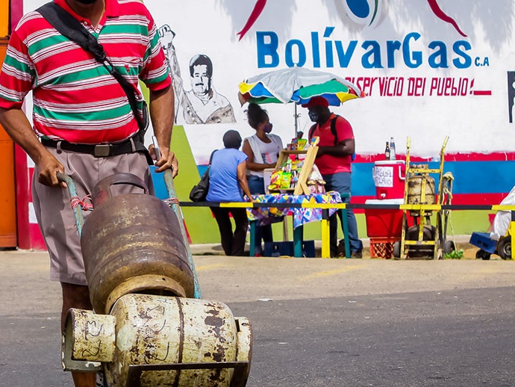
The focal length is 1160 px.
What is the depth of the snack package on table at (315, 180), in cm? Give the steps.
Edge pixels: (315, 164), (316, 193)
Actual size ~ 32.2 cm
Size in pixels = sqrt((316 - 315)**2 + (193 - 164)**2) = 29 px
Distance = focal length * actual size / size in pixels = 1160 * 32.2 / 29 = 1288.0 cm
